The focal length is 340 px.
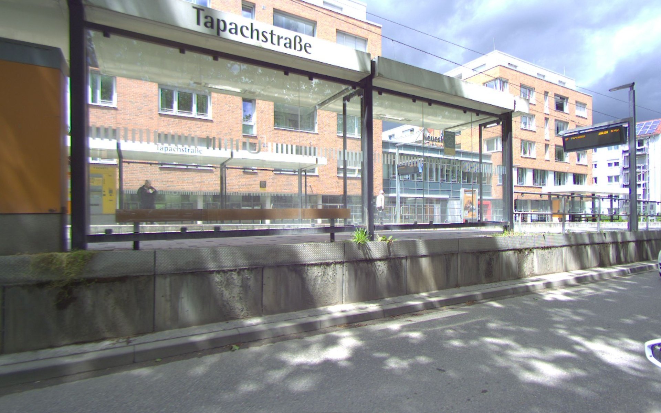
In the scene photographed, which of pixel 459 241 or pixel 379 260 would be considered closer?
pixel 379 260

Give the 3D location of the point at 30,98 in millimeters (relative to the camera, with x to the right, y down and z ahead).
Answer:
(-2843, -997, 3187)

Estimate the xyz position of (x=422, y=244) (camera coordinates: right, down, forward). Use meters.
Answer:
(1.47, 0.57, 5.61)

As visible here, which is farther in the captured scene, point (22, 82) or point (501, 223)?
point (501, 223)

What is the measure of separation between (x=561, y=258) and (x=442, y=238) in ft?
13.2

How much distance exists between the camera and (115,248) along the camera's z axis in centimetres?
366

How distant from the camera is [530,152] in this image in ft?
119

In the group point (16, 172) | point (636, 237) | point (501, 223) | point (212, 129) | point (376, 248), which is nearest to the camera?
point (16, 172)

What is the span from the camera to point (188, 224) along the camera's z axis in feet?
13.0

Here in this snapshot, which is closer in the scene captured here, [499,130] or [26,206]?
[26,206]

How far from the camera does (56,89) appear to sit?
3.22 metres

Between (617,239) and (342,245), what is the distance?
9068 mm

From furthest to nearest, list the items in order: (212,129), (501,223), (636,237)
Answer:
(212,129) > (636,237) > (501,223)

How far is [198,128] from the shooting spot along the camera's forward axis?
19.2 metres

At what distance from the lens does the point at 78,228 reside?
3.37m

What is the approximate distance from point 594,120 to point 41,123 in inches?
518

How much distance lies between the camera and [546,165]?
37.5 metres

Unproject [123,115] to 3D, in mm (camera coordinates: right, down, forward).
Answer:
(-10709, -4596, 17316)

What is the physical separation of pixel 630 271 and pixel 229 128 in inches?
740

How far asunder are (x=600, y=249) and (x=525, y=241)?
11.2 feet

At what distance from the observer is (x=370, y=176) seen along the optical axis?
17.2 feet

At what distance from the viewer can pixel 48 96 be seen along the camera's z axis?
323 cm

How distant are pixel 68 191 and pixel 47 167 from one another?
270 millimetres
